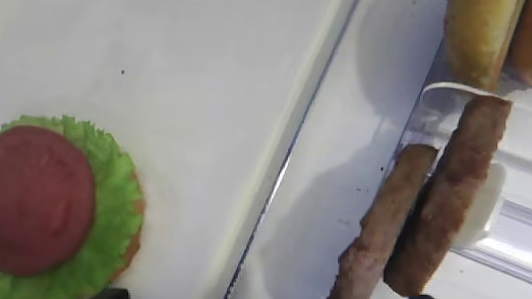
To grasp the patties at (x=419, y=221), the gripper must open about 1.8 cm.
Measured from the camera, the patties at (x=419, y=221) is 17.8 cm away.
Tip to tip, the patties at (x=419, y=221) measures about 8.3 cm.
